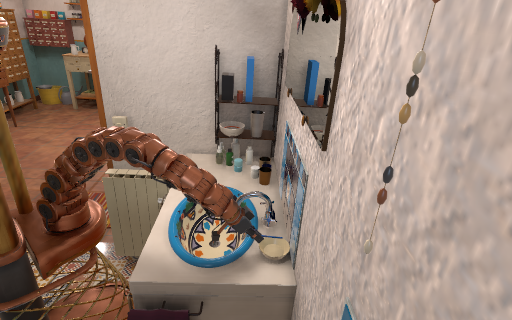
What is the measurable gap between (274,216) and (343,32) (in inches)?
31.10

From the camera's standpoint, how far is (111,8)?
58.25 inches

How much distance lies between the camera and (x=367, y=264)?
0.451m

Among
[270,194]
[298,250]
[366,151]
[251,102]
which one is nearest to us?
[366,151]

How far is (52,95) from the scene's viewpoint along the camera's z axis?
16.864ft

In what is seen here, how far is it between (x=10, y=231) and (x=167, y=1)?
3.826 ft

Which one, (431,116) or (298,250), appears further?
(298,250)

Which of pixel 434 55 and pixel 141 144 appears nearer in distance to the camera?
pixel 434 55

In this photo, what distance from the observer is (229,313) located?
1.014 m

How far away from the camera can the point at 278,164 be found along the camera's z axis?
1600mm

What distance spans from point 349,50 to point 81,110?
5.399 metres

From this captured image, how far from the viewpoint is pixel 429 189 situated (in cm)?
31.0

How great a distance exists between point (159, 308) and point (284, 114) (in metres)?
0.947

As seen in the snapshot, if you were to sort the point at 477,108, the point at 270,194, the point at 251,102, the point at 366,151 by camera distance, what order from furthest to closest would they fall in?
the point at 251,102
the point at 270,194
the point at 366,151
the point at 477,108

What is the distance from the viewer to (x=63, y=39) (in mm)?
4938

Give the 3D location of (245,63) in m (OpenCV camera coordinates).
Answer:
(-0.055, -0.507, 1.604)

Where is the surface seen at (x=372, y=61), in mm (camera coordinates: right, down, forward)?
(177, -150, 464)

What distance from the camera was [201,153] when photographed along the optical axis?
1818 millimetres

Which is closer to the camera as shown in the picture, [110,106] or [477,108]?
[477,108]

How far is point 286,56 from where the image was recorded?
1464 millimetres

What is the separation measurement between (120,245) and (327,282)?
1638mm

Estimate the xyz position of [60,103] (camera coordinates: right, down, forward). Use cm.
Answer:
(-338.1, -97.7, 527.9)

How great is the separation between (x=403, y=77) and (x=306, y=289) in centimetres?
65.3
